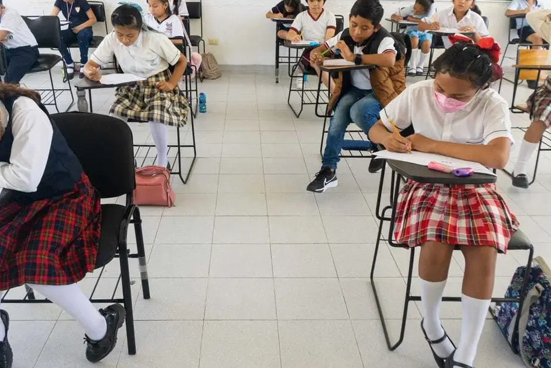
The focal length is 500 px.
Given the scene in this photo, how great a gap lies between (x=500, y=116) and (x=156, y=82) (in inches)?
82.0

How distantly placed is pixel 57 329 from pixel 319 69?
2.36 metres

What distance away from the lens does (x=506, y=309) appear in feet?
6.64

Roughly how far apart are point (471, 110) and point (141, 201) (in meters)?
1.92

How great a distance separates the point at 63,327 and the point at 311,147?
2.49m

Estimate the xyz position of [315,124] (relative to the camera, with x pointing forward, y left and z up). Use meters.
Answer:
(4.56, -0.36, 0.54)

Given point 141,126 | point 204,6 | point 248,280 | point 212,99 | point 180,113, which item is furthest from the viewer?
point 204,6

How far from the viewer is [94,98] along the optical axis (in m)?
5.26

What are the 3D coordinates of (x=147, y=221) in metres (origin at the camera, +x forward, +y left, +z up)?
(2.80, 0.73, -0.21)

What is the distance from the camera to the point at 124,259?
1698 millimetres

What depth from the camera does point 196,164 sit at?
11.9 ft

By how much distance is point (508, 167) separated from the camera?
369 cm

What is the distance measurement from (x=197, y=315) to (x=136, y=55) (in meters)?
1.77

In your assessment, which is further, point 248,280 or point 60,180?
point 248,280

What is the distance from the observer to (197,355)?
186cm

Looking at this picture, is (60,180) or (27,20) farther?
(27,20)

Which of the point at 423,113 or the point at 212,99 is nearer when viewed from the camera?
the point at 423,113

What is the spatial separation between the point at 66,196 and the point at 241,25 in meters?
5.25

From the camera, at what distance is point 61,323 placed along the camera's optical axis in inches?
78.8

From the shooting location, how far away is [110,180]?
184 cm

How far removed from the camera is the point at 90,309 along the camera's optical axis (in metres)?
1.71

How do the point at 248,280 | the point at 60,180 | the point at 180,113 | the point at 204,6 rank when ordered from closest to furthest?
the point at 60,180
the point at 248,280
the point at 180,113
the point at 204,6

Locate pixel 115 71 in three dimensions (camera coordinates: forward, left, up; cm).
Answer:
(316, 104, 73)
